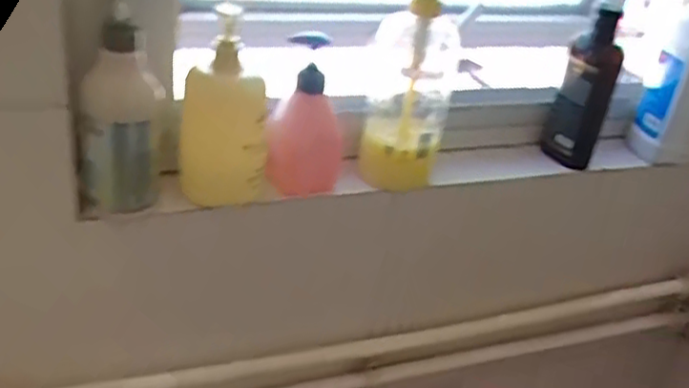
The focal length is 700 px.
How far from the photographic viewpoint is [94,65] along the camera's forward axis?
0.631m

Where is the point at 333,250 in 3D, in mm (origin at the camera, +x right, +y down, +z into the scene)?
(-14, 75, 925)

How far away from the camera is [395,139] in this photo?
0.815 metres

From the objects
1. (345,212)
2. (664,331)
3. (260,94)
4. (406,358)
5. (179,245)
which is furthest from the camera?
(664,331)

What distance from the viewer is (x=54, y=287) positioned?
0.827 metres

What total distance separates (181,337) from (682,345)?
0.799 m

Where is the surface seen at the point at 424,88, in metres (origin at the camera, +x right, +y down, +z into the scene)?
(0.087, -0.115, 0.766)

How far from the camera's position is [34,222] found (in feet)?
2.625

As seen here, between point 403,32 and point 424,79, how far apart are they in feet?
0.179

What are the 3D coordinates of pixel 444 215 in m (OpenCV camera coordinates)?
(0.134, 0.029, 0.944)

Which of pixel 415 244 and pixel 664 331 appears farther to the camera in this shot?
pixel 664 331

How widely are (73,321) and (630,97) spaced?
84.4cm

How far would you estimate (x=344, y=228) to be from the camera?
2.901 feet

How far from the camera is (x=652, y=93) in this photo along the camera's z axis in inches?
41.15

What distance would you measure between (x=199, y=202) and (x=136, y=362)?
0.849 ft

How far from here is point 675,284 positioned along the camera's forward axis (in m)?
1.138

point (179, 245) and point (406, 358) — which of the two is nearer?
point (179, 245)

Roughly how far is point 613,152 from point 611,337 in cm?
29.9

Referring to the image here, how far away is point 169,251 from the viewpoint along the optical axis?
76.9cm

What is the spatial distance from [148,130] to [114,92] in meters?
0.049

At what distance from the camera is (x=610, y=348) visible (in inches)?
43.35

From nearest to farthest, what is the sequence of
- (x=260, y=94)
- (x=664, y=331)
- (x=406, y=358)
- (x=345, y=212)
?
(x=260, y=94) < (x=345, y=212) < (x=406, y=358) < (x=664, y=331)

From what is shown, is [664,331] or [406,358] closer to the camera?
[406,358]
